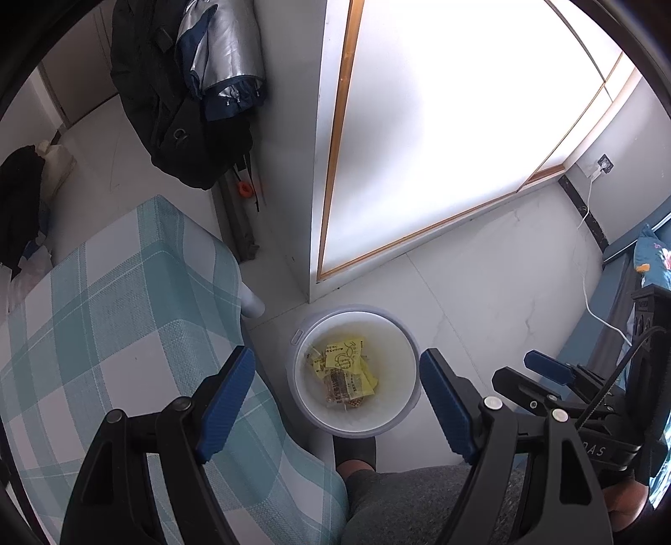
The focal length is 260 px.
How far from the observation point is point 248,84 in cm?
18.5

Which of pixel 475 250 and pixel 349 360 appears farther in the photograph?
pixel 475 250

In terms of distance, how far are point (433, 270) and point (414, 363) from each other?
1.276ft

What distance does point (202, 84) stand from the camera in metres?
0.167

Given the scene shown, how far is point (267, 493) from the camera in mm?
137

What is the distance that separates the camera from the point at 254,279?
61.9cm

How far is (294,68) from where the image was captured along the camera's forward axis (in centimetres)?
14.7

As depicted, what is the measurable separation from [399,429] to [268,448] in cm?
44.9

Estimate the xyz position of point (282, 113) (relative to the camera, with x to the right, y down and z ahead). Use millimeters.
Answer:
(-54, -175, 216)

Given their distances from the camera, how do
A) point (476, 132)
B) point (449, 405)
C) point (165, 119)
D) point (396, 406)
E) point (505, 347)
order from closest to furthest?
point (449, 405)
point (165, 119)
point (476, 132)
point (396, 406)
point (505, 347)

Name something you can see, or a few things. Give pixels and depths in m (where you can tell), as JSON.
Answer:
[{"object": "dark jacket", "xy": [168, 105], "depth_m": 0.204}, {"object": "round white bin", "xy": [403, 413], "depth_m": 0.331}, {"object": "teal checked cloth", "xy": [109, 327]}]

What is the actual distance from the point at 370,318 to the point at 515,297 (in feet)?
1.950

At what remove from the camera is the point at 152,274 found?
17.4 centimetres

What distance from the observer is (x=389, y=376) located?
452 millimetres

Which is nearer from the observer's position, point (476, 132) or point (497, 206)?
point (476, 132)

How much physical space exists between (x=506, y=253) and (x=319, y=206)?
0.761 metres

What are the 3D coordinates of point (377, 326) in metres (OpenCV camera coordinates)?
(0.071, 0.067, 0.424)

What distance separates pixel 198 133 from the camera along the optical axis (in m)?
0.246
